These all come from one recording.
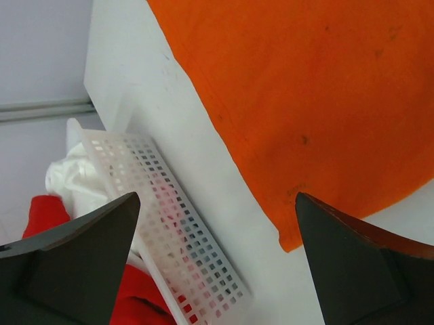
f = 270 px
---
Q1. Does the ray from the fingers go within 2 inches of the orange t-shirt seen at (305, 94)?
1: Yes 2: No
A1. 2

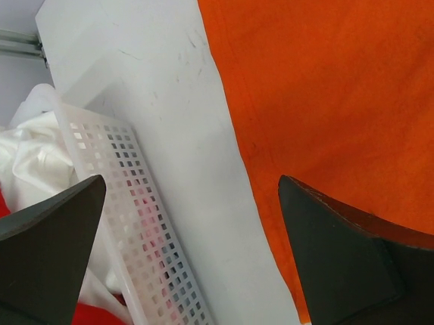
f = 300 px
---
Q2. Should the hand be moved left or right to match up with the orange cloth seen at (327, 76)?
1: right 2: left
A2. 1

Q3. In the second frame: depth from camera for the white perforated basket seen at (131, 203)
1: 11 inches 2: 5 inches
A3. 1

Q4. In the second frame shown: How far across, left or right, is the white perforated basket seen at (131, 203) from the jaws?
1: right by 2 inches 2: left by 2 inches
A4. 2

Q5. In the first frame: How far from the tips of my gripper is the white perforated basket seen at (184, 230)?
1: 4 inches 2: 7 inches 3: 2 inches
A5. 2

